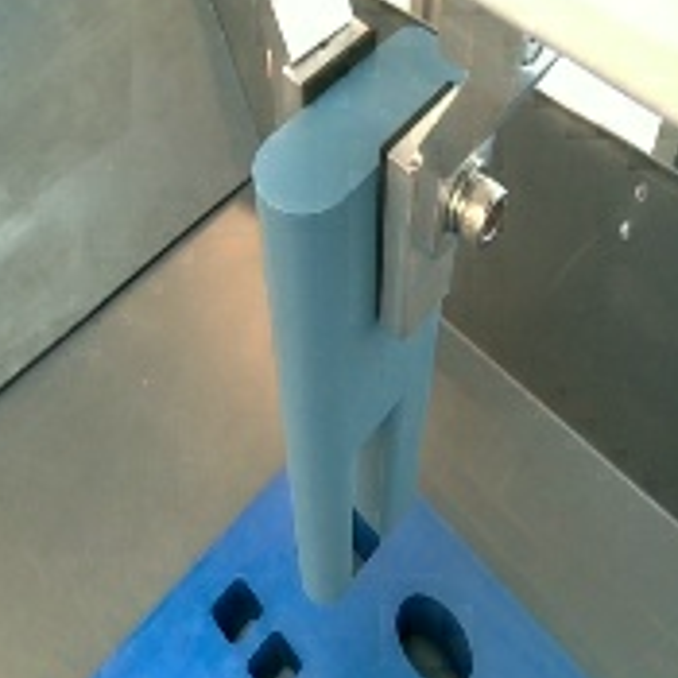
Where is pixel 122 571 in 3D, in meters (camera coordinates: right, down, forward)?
(-0.145, 0.116, 0.395)

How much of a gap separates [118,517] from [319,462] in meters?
0.294

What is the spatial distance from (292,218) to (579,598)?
1.092ft

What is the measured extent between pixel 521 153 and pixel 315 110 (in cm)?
30.1

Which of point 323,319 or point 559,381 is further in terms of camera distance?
point 559,381

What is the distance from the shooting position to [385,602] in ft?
1.076

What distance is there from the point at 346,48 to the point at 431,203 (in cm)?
3.5

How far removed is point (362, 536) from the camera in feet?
1.207

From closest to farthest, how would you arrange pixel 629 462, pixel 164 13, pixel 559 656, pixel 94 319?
pixel 559 656, pixel 629 462, pixel 94 319, pixel 164 13

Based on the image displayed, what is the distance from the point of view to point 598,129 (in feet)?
1.188

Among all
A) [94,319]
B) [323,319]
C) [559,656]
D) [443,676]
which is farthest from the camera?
[94,319]

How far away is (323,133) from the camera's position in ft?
0.413

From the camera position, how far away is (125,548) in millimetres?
404

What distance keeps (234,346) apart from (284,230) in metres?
0.374

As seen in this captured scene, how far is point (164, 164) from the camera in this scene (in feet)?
1.785

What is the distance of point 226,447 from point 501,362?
213 mm

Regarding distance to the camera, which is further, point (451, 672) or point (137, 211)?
point (137, 211)

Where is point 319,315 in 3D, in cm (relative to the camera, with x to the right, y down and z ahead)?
(-0.4, -0.4, 13.4)

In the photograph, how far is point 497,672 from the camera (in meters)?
0.307

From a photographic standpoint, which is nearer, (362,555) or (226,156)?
(362,555)

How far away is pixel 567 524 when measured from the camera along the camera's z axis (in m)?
0.397

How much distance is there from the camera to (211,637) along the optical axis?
0.322 metres

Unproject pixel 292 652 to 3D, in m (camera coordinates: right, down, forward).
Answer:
(-0.025, 0.128, 0.320)
